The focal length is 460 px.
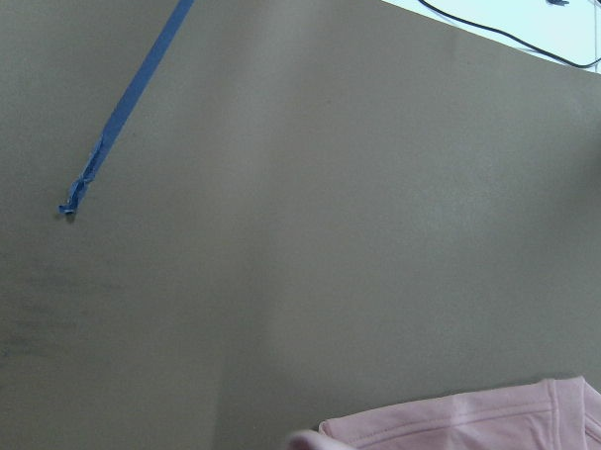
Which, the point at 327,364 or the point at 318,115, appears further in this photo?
the point at 318,115

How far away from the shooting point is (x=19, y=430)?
0.21 meters

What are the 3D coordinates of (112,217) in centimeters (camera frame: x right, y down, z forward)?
(-10.6, -0.4, 26.1)

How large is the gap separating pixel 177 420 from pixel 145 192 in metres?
0.13

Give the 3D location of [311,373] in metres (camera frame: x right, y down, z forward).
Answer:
(0.006, 0.079, 0.244)

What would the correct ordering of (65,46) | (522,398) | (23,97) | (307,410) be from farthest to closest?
1. (65,46)
2. (23,97)
3. (522,398)
4. (307,410)

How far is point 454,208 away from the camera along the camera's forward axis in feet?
0.99

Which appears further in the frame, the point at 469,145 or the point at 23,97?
the point at 469,145

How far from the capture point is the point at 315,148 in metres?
0.30

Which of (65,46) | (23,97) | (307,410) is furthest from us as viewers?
(65,46)

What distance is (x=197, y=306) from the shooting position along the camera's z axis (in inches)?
9.77

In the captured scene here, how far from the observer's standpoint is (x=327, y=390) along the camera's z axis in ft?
0.79

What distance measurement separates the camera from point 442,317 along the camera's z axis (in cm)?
27.0

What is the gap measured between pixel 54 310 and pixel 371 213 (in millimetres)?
187

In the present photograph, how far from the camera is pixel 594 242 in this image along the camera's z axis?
1.018 ft

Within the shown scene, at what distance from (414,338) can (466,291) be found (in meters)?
0.05

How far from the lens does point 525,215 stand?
310 millimetres

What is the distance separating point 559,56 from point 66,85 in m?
0.53

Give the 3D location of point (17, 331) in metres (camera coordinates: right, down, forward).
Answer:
(-0.141, 0.053, 0.228)

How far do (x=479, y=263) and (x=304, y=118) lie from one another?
148mm

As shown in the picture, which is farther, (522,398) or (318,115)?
(318,115)

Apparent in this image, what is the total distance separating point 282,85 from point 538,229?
198 mm

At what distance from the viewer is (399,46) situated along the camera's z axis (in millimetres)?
354
